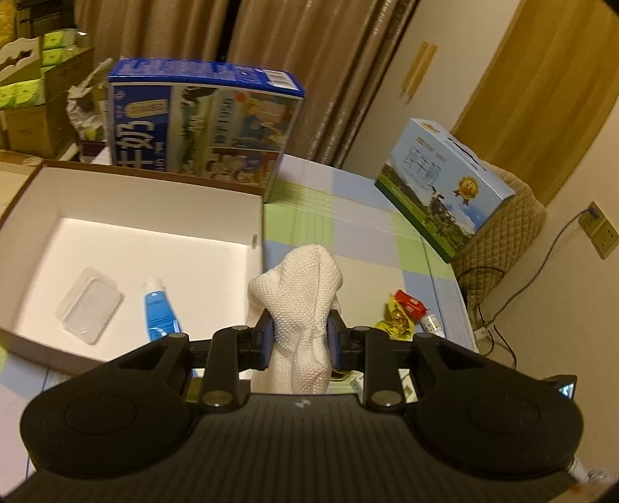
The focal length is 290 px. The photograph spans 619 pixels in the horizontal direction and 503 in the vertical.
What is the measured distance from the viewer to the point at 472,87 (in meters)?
0.545

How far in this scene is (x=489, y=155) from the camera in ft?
2.110

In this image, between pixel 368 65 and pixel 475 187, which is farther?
pixel 368 65

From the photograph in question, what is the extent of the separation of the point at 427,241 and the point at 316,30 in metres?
1.163

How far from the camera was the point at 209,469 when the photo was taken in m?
0.038

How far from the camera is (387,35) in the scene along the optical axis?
105.9cm

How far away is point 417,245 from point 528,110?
1.651 feet

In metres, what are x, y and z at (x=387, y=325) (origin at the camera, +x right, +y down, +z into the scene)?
(0.125, 0.122, 0.409)

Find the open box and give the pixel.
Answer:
(257, 216)

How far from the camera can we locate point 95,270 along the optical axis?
0.308m

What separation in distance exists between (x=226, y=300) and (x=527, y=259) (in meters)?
0.985

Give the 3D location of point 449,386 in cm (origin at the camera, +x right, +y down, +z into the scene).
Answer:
(3.6, 3.6, 5.9)

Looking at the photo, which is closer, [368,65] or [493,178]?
[493,178]

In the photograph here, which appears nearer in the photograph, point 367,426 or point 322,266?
point 367,426

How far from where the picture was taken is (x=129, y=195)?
1.124 feet

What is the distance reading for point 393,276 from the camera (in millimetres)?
512

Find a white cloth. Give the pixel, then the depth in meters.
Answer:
[300, 305], 0.136 meters

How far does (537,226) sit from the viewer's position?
73.2 centimetres

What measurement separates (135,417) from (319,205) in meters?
0.552
